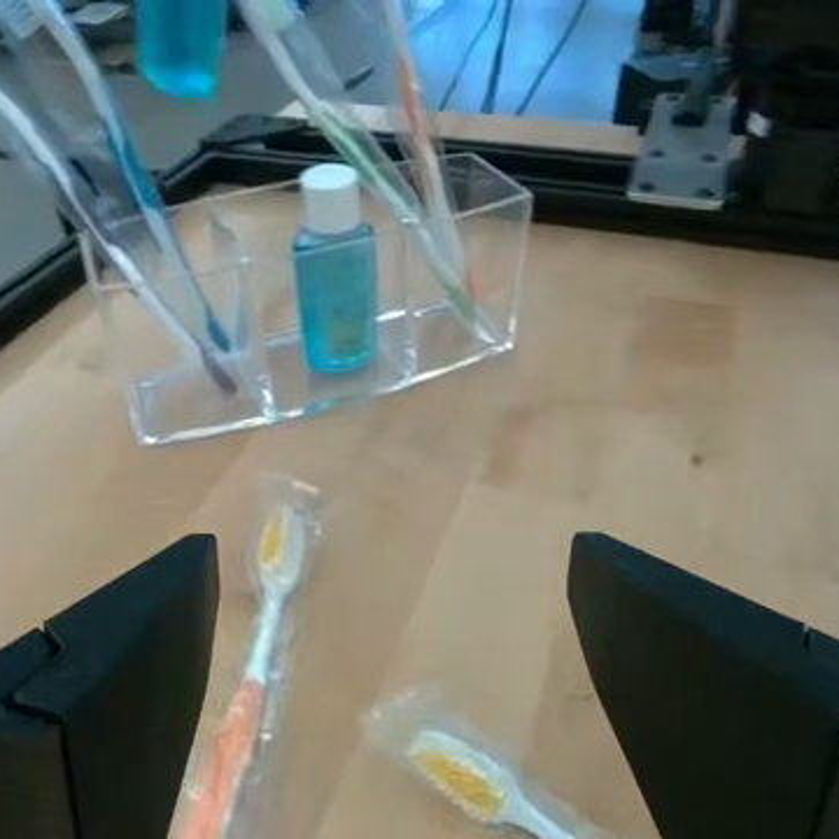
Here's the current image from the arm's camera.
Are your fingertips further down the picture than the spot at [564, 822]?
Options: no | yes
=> no
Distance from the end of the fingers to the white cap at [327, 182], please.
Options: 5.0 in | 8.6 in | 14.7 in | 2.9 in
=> 8.6 in
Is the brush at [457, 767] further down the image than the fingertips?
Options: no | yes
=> yes
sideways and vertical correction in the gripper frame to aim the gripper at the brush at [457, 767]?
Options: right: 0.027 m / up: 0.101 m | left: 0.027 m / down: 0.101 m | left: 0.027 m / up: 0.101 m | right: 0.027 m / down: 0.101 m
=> right: 0.027 m / down: 0.101 m
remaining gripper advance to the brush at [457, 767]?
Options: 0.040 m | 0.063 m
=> 0.063 m
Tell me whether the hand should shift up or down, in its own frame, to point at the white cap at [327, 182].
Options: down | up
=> up
